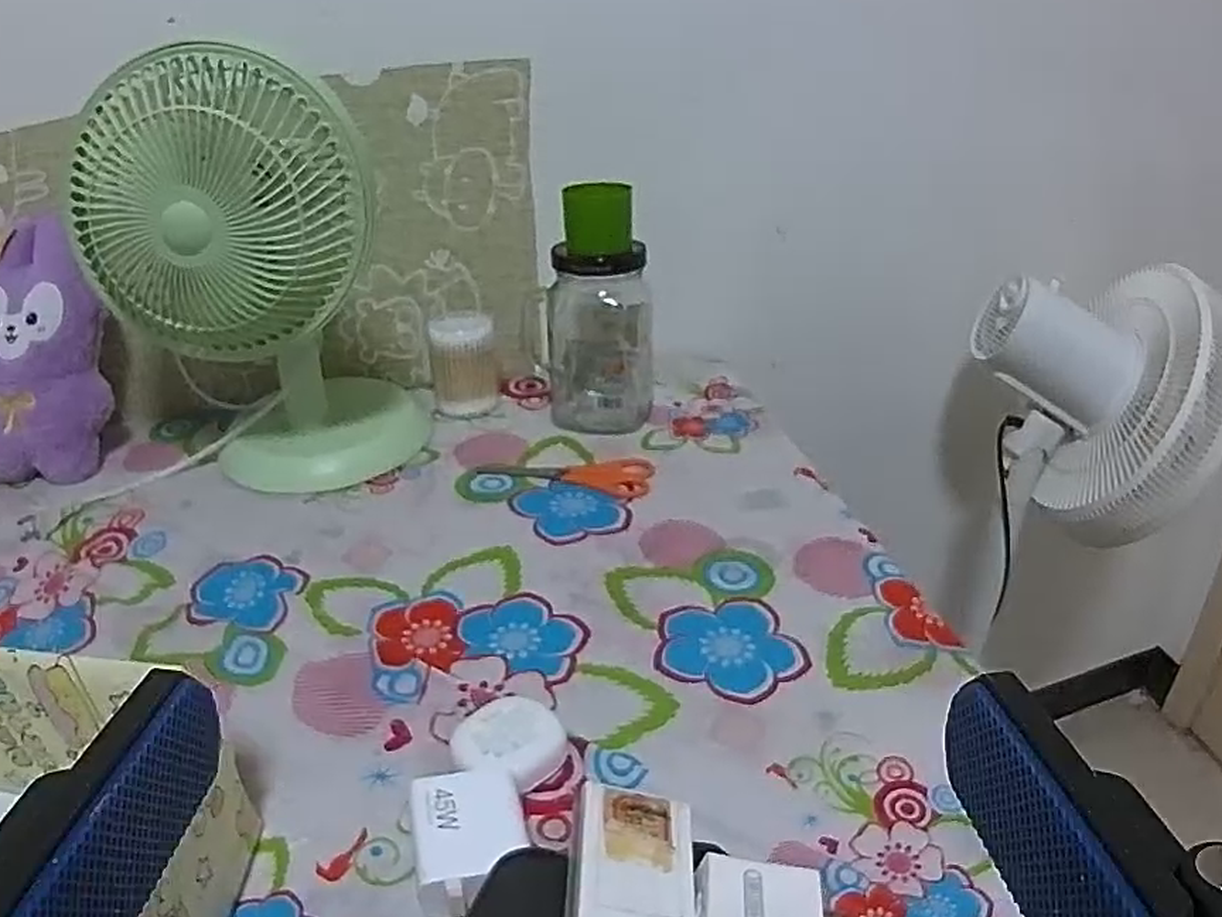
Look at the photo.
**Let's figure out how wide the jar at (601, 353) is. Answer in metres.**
0.082 m.

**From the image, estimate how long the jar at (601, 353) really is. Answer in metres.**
0.141 m.

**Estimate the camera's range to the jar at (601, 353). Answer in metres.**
0.658 m.

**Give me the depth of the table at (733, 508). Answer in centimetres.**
57.9 cm.

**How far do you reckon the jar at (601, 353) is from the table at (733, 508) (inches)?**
6.3 in.

